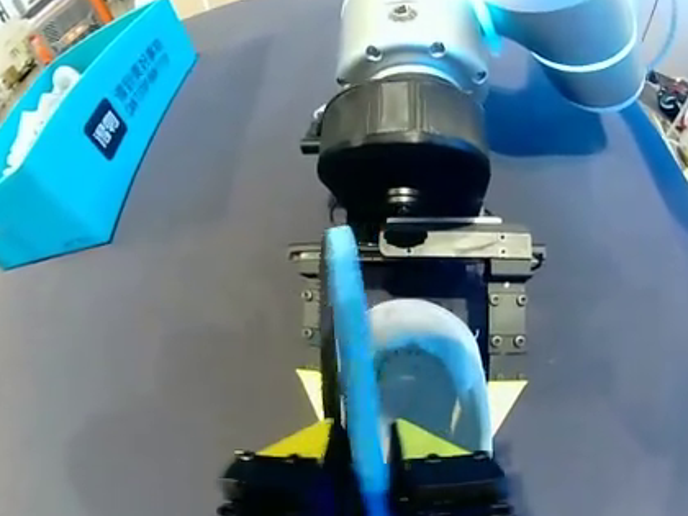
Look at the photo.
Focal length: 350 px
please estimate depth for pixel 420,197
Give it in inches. Close to 5.3 in.
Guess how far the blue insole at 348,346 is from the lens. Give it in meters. Looks like 0.095 m.
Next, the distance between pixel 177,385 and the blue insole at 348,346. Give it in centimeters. 19.6 cm
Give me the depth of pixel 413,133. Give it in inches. The camera is 4.3 in from pixel 413,133.
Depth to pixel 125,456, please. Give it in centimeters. Depth: 20.4 cm.
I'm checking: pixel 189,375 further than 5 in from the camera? Yes
